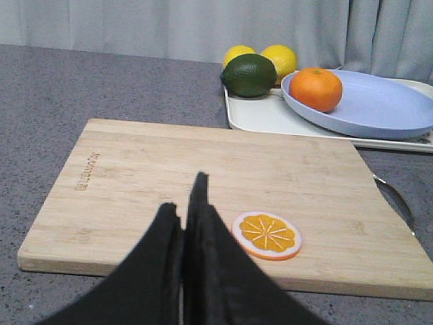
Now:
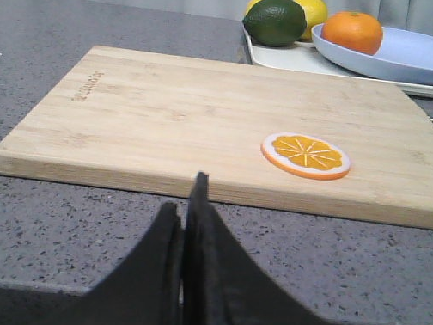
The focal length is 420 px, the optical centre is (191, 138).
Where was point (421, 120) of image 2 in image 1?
[367, 184]
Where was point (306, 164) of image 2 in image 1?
[265, 246]
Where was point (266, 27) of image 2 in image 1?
[241, 82]
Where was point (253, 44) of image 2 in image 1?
[231, 97]
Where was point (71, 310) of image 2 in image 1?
on the gripper
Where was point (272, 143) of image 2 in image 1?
[240, 225]
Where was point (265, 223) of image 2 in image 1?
hidden
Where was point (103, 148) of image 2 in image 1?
[104, 242]
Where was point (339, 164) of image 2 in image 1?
[292, 244]
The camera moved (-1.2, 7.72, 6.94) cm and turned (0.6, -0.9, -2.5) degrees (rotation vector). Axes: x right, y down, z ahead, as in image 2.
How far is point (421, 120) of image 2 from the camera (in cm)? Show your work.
In image 1: (367, 184)
Lens distortion: small
With the camera's turn undone = (367, 184) rotated by (-0.6, 0.9, 2.5) degrees = (373, 197)
Disparity in y = 197 - 120 = 77 px
Pixels from centre = 197 - 138 = 59 px
Depth = (focal length * move down - pixels from centre * move ahead) / disparity = (420 * 7.72 - 59 * 6.94) / 77 = (3242.4 - 409.46) / 77 = 2832.94 / 77 = 36.8 cm
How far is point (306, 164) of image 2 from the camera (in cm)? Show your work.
In image 1: (265, 246)
Lens distortion: small
With the camera's turn undone = (265, 246) rotated by (-0.6, 0.9, 2.5) degrees = (267, 254)
Disparity in y = 254 - 164 = 90 px
Pixels from centre = 254 - 138 = 116 px
Depth = (focal length * move down - pixels from centre * move ahead) / disparity = (420 * 7.72 - 116 * 6.94) / 90 = (3242.4 - 805.04) / 90 = 2437.36 / 90 = 27.1 cm
